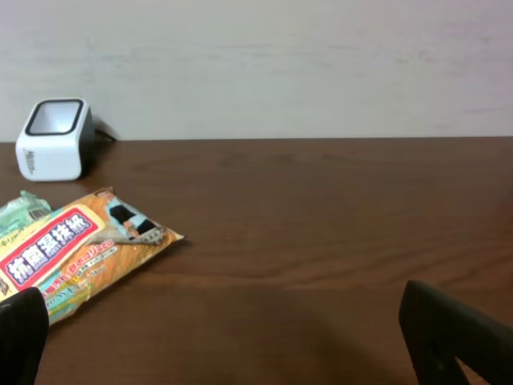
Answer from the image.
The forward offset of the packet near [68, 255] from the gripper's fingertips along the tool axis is 17.6 centimetres.
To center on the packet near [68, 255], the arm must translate left.
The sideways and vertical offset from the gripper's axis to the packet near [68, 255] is 12.9 centimetres left and 10.3 centimetres down.
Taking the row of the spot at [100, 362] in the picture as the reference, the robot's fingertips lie above it.
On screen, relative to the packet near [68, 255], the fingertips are lower.
